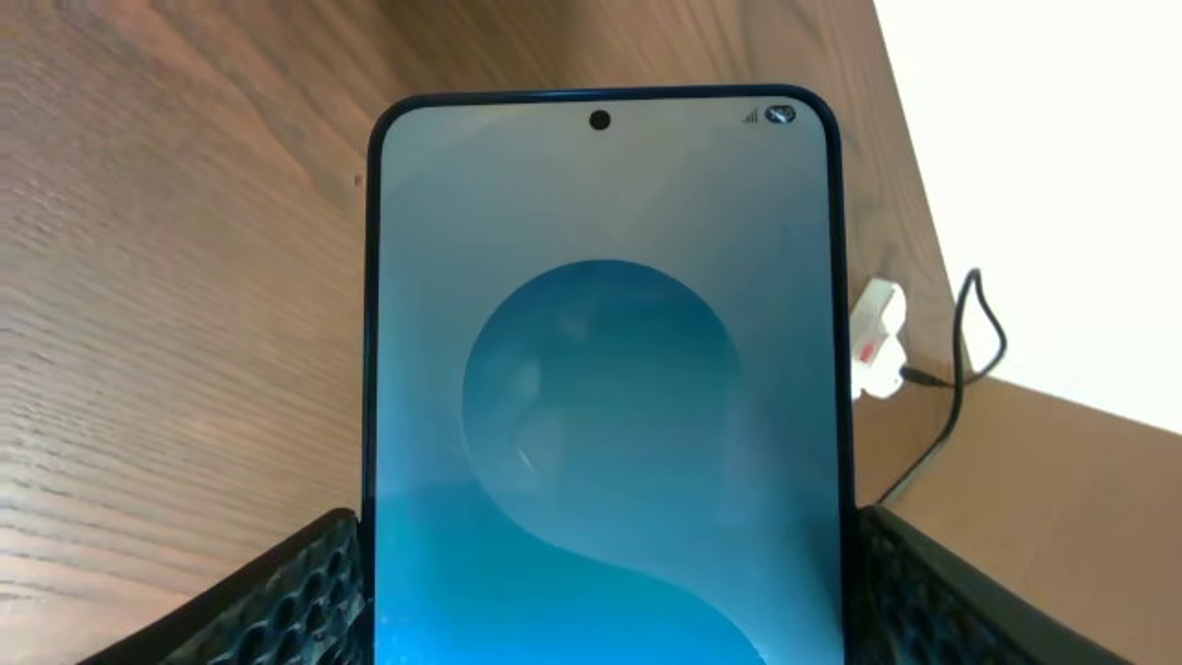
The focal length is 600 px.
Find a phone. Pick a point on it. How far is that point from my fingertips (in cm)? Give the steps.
Where the fingertips would meet: pixel (589, 545), depth ≈ 9.5 cm
Phone: pixel (610, 501), depth ≈ 9.0 cm
Ahead = object depth - fingertip depth = 9.0 - 9.5 = -0.5 cm
Right of the fingertips ≈ 0.3 cm
Down from the fingertips ≈ -0.8 cm
Distance = √(ahead² + right² + down²) = √((-0.5)² + 0.3² + (-0.8)²) = 1.0 cm
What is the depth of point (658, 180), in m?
0.09
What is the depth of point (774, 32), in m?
0.38
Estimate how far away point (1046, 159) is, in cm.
49.0
